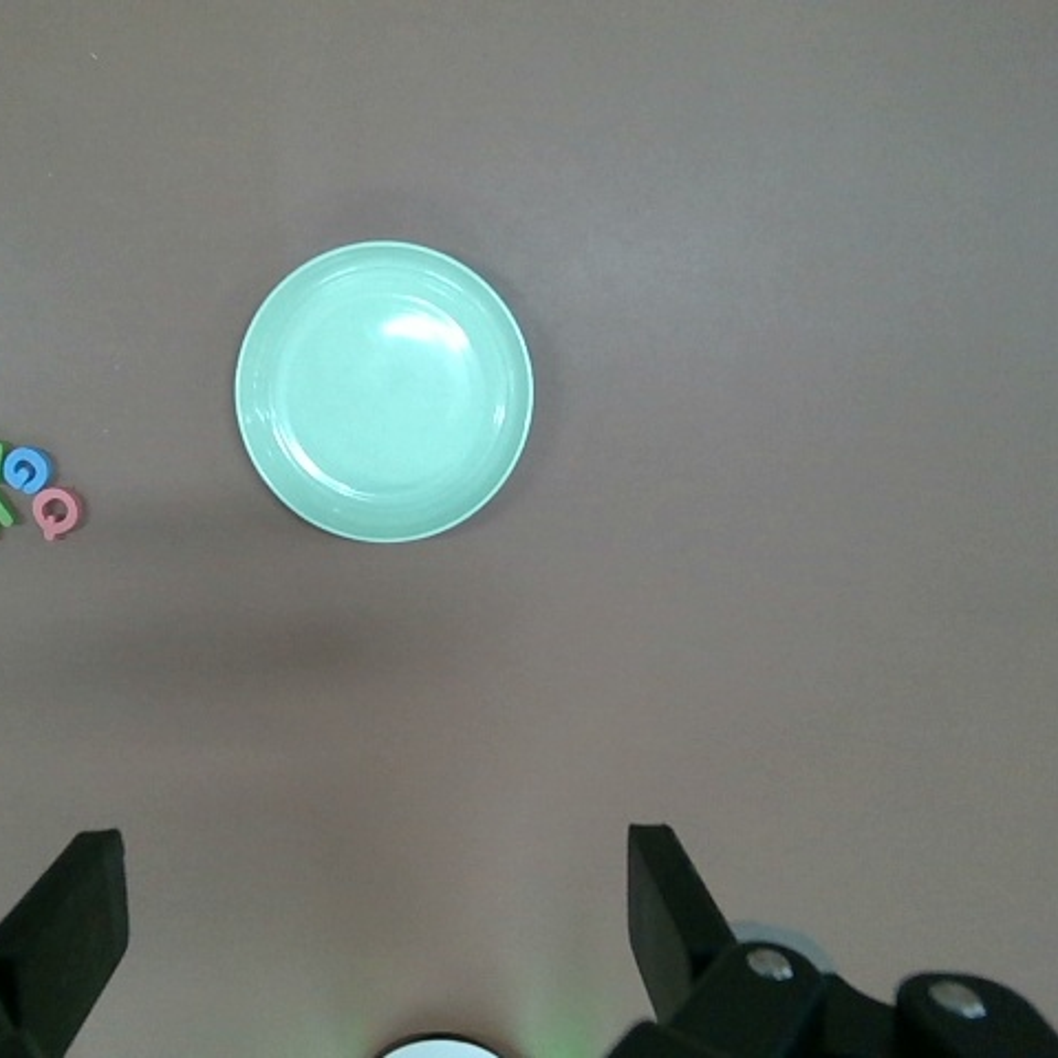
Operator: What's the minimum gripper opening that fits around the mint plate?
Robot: It's about 19.8 cm across.
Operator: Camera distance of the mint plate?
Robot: Roughly 58.8 cm from the viewpoint.
